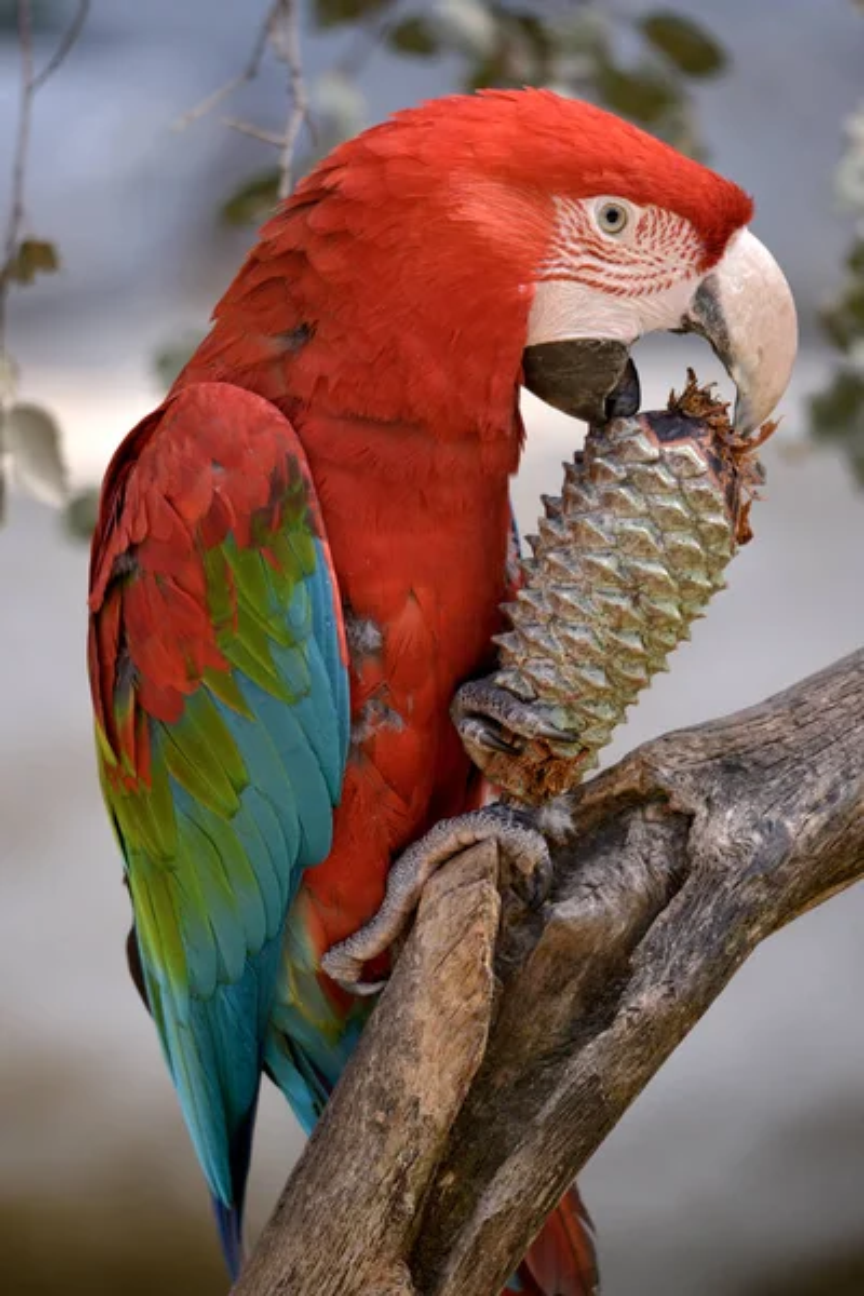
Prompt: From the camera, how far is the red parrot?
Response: In camera coordinates, the red parrot has a depth of 735 millimetres.

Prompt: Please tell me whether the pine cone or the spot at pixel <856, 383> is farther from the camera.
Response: Of the pine cone and the spot at pixel <856, 383>, the more distant from the viewpoint is the spot at pixel <856, 383>.

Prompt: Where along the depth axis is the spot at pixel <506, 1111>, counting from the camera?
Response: The spot at pixel <506, 1111> is at a depth of 724 millimetres.

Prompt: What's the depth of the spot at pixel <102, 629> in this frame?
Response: The estimated depth of the spot at pixel <102, 629> from the camera is 772 millimetres.

